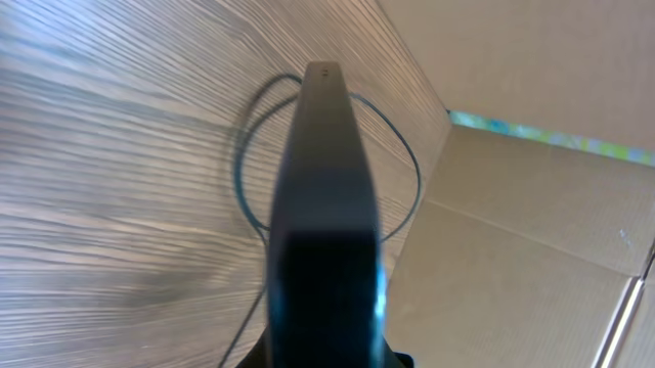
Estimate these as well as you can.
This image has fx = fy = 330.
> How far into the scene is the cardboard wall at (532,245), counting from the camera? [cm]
71.1 cm
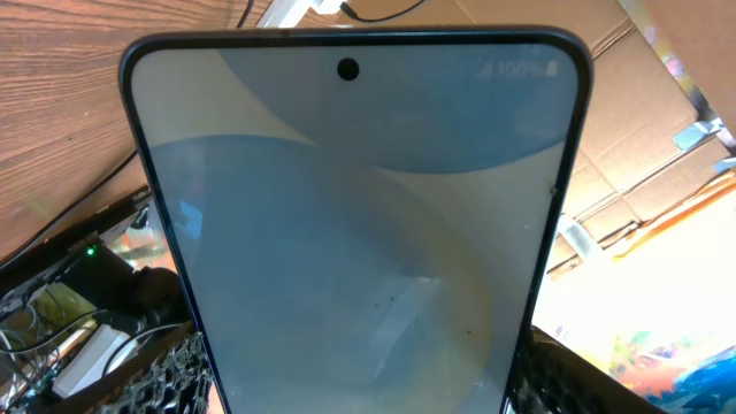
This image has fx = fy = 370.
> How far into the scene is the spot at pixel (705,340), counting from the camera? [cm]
104.7 cm
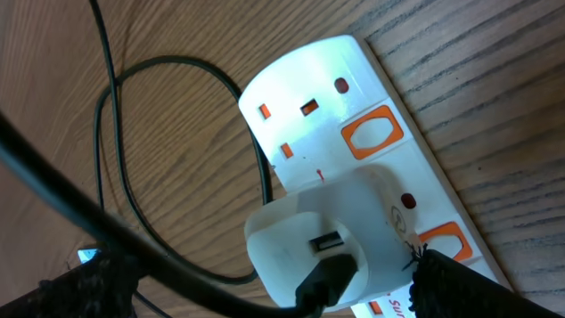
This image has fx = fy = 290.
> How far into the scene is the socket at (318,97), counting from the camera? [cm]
12.5 cm
